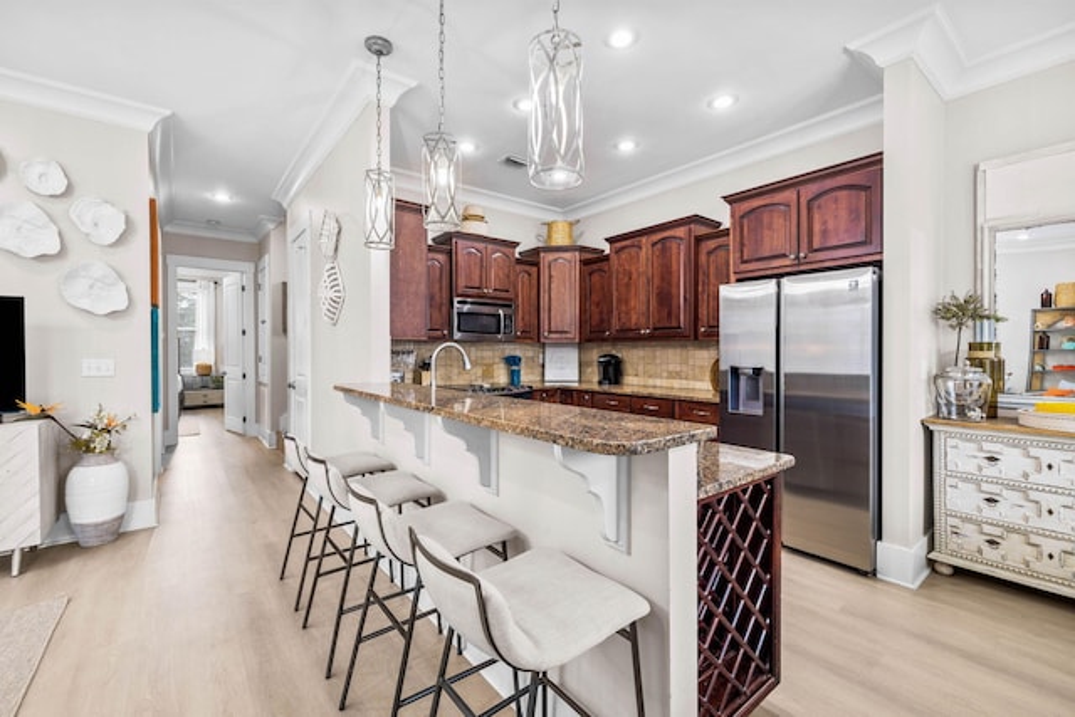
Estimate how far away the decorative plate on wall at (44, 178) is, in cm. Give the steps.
Opposite edges: (20, 178), (68, 178)
Real size ≈ 29.7 cm
Apparent size = 68 - 20 = 48 px
Focal length ≈ 490 px
Distance = focal length * real size / apparent size = 490 * 29.7 / 48 = 303.2 cm
